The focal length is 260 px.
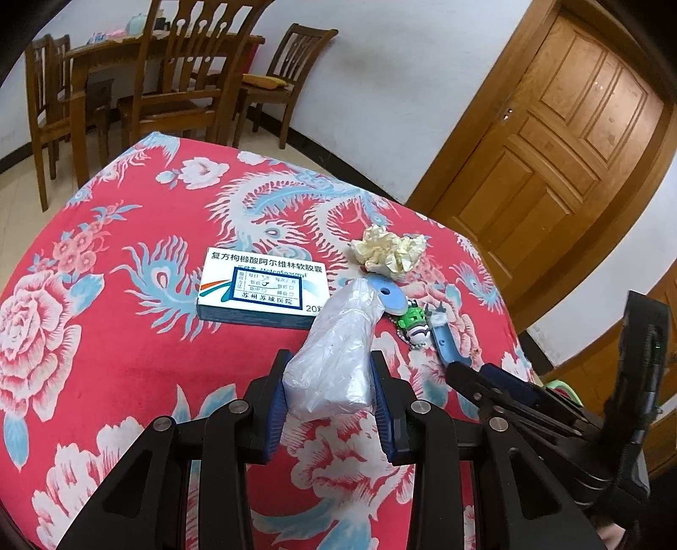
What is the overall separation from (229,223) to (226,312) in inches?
4.03

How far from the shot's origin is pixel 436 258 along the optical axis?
12.49 inches

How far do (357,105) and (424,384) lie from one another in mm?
1552

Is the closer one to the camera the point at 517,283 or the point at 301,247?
the point at 301,247

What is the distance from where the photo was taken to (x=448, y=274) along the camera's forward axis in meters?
0.305

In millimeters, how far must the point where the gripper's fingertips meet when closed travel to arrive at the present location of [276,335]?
55

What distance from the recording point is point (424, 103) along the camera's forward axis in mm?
1017

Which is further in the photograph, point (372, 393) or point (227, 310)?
point (227, 310)

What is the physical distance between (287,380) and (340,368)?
0.85 inches

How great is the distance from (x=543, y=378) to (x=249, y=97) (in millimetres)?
2326

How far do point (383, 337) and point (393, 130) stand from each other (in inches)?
54.04

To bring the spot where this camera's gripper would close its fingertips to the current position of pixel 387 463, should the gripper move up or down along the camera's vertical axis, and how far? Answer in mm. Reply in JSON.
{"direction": "down", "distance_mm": 78}

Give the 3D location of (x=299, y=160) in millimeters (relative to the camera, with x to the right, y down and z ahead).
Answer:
(-218, -844, 1554)

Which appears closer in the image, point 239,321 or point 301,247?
point 239,321

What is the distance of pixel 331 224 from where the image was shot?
27.3 cm

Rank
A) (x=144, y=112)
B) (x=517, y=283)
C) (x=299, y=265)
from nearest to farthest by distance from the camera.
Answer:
(x=299, y=265)
(x=144, y=112)
(x=517, y=283)

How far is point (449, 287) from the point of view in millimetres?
288

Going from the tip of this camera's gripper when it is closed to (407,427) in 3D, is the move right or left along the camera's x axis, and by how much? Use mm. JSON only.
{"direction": "right", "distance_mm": 23}

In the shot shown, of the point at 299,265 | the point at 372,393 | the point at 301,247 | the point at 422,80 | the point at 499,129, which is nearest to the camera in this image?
the point at 372,393

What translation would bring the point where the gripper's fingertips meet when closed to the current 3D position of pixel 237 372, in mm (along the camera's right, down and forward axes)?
(-57, 15, 15)

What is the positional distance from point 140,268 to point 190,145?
0.220m

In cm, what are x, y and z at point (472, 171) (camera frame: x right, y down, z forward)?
(80.9, -68.6, 124.4)

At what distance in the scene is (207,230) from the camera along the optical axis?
0.667 feet

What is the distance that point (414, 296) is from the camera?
0.251m

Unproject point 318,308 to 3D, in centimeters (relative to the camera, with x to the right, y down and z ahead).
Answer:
(-0.9, 1.3, 17.4)

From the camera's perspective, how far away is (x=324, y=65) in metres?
1.198

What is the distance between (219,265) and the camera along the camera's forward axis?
0.163 metres
